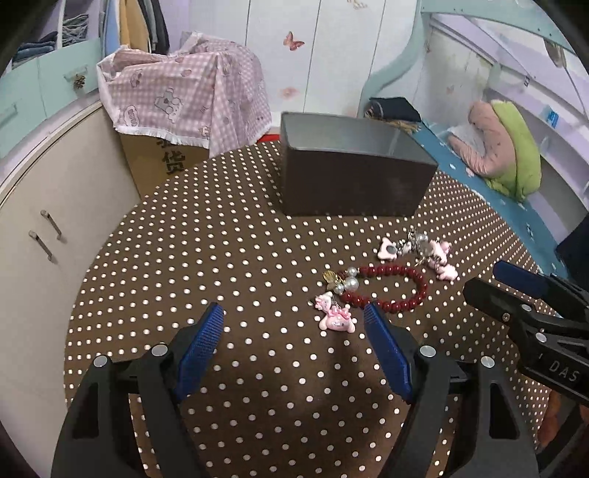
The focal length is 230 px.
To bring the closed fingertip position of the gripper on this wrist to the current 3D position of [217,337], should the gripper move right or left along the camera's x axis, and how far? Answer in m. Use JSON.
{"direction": "left", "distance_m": 0.039}

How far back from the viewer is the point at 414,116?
3.701 feet

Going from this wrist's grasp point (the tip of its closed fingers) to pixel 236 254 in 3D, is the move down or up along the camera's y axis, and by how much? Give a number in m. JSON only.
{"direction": "up", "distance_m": 0.029}

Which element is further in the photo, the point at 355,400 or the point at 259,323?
the point at 259,323

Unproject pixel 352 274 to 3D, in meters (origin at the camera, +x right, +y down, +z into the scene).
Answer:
(0.042, 0.021, 0.167)

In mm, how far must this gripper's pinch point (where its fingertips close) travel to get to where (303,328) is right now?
22

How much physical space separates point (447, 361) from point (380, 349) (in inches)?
1.27

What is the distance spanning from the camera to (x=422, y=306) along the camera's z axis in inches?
6.18

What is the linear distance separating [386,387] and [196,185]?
258 millimetres

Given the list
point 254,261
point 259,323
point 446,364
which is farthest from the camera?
point 254,261

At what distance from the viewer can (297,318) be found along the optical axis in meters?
0.146

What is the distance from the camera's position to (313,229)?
0.654 ft

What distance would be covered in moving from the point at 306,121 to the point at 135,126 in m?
0.723

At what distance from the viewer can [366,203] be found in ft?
0.667

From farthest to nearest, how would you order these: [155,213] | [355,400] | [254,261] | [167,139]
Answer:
[167,139]
[155,213]
[254,261]
[355,400]

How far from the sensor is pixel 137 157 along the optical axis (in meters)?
0.691

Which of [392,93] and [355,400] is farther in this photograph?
[392,93]

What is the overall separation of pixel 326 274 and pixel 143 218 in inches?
7.34

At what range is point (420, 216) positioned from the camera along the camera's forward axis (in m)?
0.228

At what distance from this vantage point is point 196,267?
6.45 inches

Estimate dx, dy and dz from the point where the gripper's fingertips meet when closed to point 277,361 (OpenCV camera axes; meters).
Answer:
(-0.011, 0.035, -0.004)

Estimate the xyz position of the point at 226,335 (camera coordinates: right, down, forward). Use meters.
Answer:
(-0.044, 0.056, 0.134)

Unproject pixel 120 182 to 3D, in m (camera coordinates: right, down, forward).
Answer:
(-0.691, -0.255, 0.672)

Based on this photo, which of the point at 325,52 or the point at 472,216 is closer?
the point at 472,216

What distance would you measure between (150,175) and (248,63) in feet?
2.268

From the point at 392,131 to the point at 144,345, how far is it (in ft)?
0.997

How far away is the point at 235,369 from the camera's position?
0.120 meters
